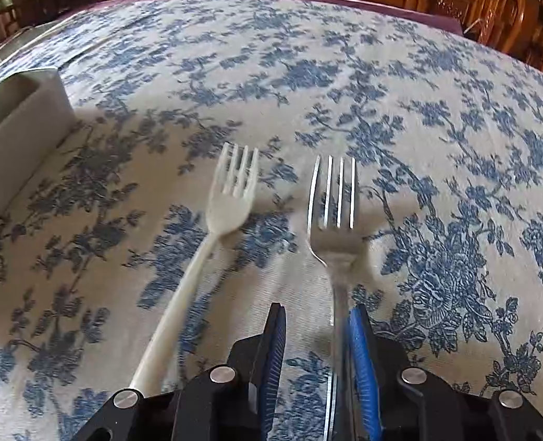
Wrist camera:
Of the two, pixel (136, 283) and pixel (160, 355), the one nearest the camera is pixel (160, 355).
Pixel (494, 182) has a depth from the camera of 18.4 cm.
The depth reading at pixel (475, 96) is 26.0 cm.
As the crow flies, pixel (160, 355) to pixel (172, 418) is 6.2 cm.
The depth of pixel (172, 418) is 6.6 cm.
